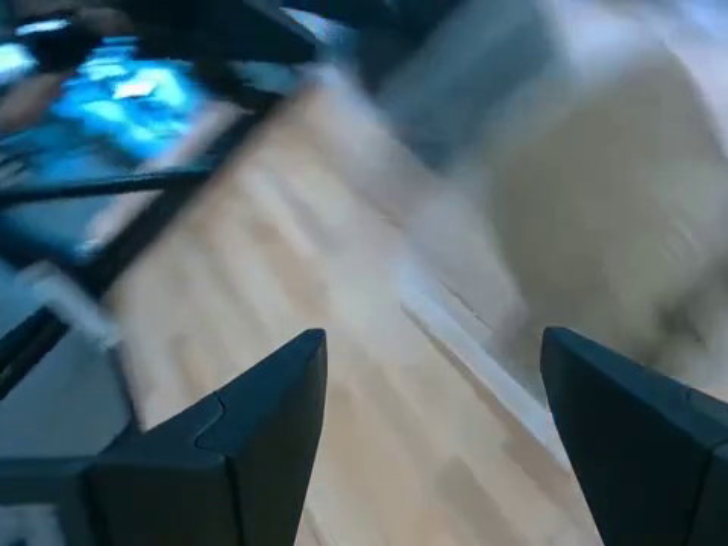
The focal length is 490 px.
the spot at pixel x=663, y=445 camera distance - 6.4 cm
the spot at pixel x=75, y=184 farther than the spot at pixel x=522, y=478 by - 32.2 cm
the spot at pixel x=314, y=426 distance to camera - 9.4 cm
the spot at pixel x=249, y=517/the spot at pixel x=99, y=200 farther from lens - the spot at pixel x=99, y=200
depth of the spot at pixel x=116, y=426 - 62.5 cm
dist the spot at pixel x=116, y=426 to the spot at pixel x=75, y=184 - 32.1 cm
